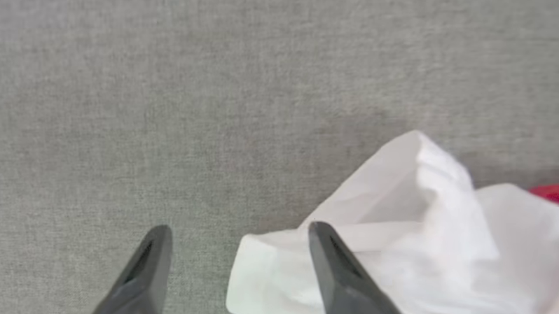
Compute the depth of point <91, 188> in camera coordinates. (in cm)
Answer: Roughly 16.0 cm.
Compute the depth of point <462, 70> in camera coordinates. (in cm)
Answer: Roughly 14.7 cm.
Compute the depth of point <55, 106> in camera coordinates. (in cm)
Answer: Roughly 16.2 cm.
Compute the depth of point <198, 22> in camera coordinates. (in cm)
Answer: Roughly 15.6 cm.
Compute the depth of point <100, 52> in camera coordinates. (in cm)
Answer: Roughly 16.0 cm.
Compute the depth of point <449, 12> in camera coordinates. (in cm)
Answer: Roughly 14.7 cm.
